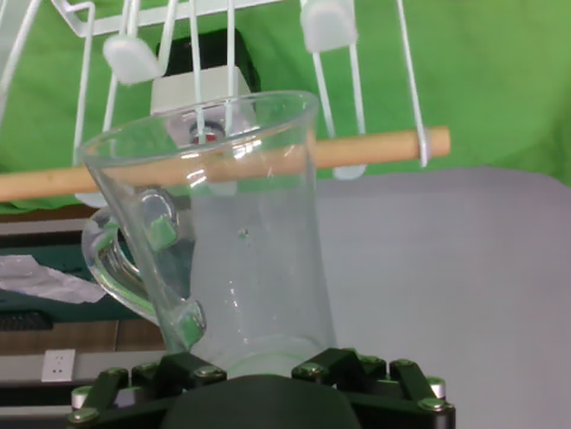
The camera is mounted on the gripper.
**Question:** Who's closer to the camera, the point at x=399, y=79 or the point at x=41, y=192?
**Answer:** The point at x=41, y=192

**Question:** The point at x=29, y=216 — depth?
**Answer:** 99.0 cm

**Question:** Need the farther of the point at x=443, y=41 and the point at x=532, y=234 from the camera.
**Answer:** The point at x=532, y=234

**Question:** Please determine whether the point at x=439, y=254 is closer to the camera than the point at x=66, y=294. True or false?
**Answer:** True

